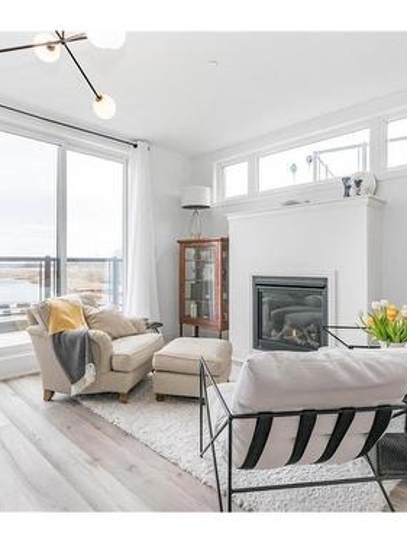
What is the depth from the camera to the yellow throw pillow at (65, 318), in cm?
276.0
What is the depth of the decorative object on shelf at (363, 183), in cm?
324.4
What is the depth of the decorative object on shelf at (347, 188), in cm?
327.7
